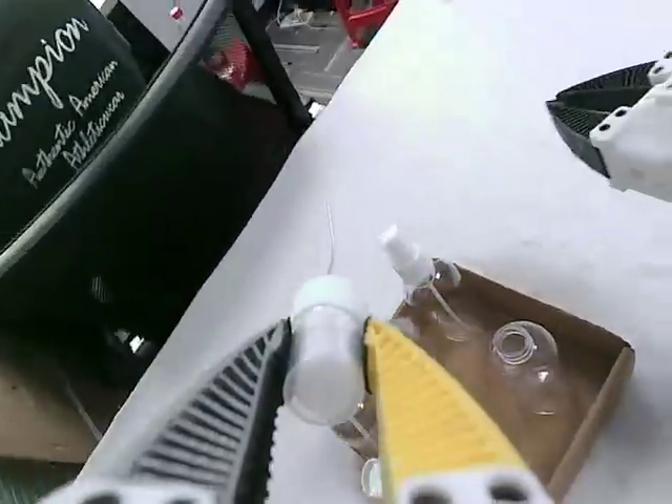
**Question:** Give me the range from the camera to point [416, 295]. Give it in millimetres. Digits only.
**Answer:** 345

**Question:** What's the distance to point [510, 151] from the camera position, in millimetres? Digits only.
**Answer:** 474

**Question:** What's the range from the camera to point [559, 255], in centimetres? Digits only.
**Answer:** 40

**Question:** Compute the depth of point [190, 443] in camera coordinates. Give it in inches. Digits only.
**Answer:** 3

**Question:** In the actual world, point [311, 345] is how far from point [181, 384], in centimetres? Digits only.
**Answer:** 45

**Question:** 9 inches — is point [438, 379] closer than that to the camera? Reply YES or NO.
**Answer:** YES

